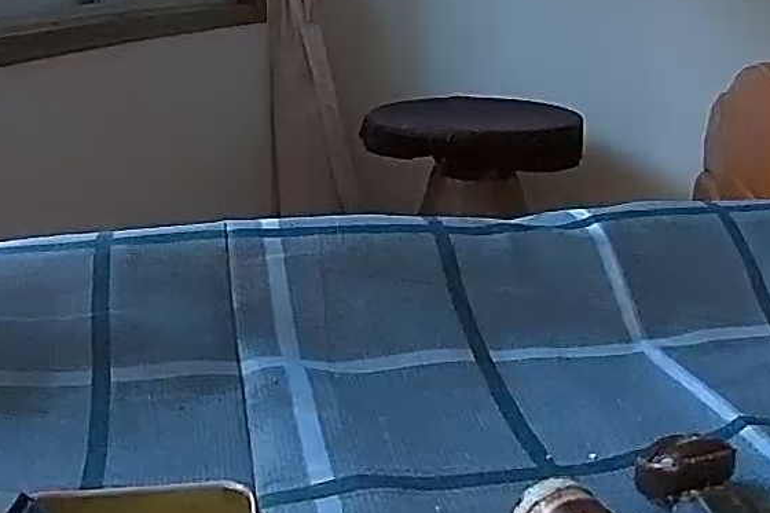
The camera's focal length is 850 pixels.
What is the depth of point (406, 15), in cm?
268.2
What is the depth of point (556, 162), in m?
2.223
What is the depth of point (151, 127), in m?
2.047
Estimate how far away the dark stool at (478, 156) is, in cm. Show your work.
Actual size ≈ 57.5 cm
Edges: (369, 150), (580, 162)
Apparent size = √((580 - 369)² + (162 - 150)²) = 211 px
Depth = focal length · actual size / apparent size = 850 · 57.5 / 211 = 231.6 cm
